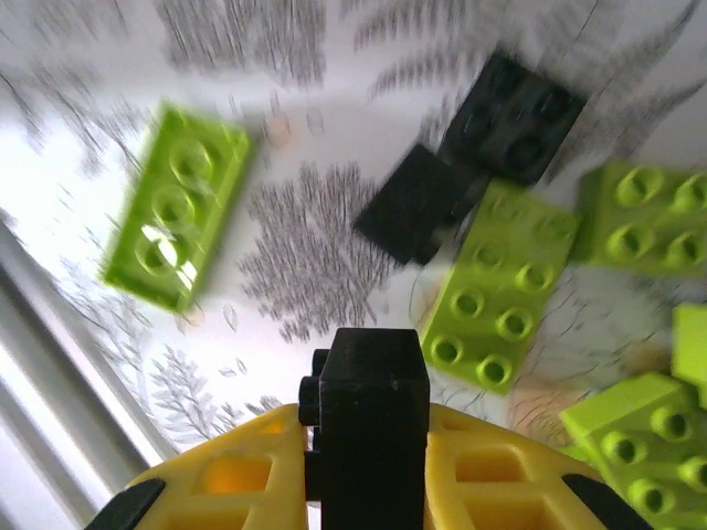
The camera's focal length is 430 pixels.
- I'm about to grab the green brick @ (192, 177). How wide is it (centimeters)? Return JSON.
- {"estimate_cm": 3.1}
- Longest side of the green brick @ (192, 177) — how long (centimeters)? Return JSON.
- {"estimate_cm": 6.3}
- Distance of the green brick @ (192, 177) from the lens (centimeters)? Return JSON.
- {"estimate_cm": 14.3}
